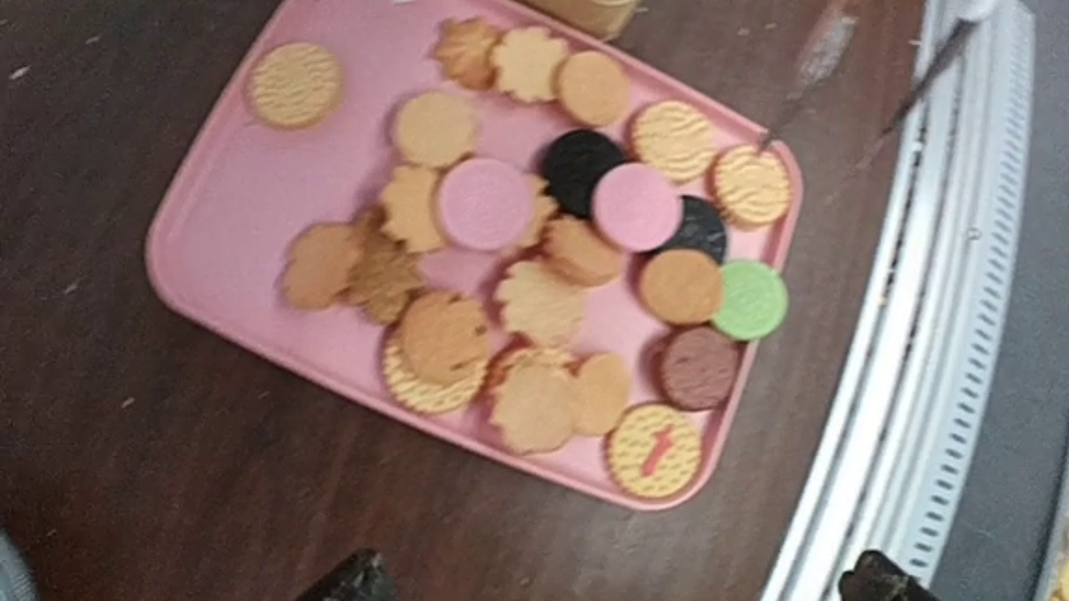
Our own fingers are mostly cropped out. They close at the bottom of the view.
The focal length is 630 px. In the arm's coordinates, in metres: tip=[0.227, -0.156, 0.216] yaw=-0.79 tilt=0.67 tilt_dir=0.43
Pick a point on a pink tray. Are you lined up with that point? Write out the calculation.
Pink tray: pixel (254, 183)
Where the gripper would land if lowered vertically: (508, 459)
Gap right in the image ~ -0.134 m
Gap up in the image ~ 0.127 m
Image right, in the arm's axes = (cos(yaw), sin(yaw)) = (cos(-0.79), sin(-0.79)) = (0.704, -0.710)
Image up, in the arm's axes = (-sin(yaw), cos(yaw)) = (0.710, 0.704)
Move = gap right * image right + gap up * image up = -0.134 * (0.704, -0.710) + 0.127 * (0.710, 0.704) = (-0.004, 0.185) m
Goal = tip + move = (0.227, -0.156) + (-0.004, 0.185) = (0.223, 0.029) m
Length of the move = sqrt((-0.004)**2 + 0.185**2) = 0.185 m
Lined up (within 0.02 m)? 0.185 >= 0.02, so no
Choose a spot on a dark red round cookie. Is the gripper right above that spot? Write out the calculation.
Dark red round cookie: pixel (697, 360)
Where the gripper would land if lowered vertically: (508, 459)
Gap right in the image ~ 0.092 m
Gap up in the image ~ 0.048 m
Image right, in the arm's axes = (cos(yaw), sin(yaw)) = (cos(-0.79), sin(-0.79)) = (0.704, -0.710)
Image up, in the arm's axes = (-sin(yaw), cos(yaw)) = (0.710, 0.704)
Move = gap right * image right + gap up * image up = 0.092 * (0.704, -0.710) + 0.048 * (0.710, 0.704) = (0.099, -0.032) m
Goal = tip + move = (0.227, -0.156) + (0.099, -0.032) = (0.326, -0.188) m
Length of the move = sqrt(0.099**2 + (-0.032)**2) = 0.104 m
Lined up (within 0.02 m)? 0.104 >= 0.02, so no
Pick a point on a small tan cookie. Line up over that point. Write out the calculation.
Small tan cookie: pixel (295, 84)
Where the gripper would land if lowered vertically: (508, 459)
Gap right in the image ~ -0.117 m
Gap up in the image ~ 0.177 m
Image right, in the arm's axes = (cos(yaw), sin(yaw)) = (cos(-0.79), sin(-0.79)) = (0.704, -0.710)
Image up, in the arm's axes = (-sin(yaw), cos(yaw)) = (0.710, 0.704)
Move = gap right * image right + gap up * image up = -0.117 * (0.704, -0.710) + 0.177 * (0.710, 0.704) = (0.043, 0.208) m
Goal = tip + move = (0.227, -0.156) + (0.043, 0.208) = (0.270, 0.052) m
Length of the move = sqrt(0.043**2 + 0.208**2) = 0.212 m
Lined up before the move (within 0.02 m)? 0.212 >= 0.02, so no
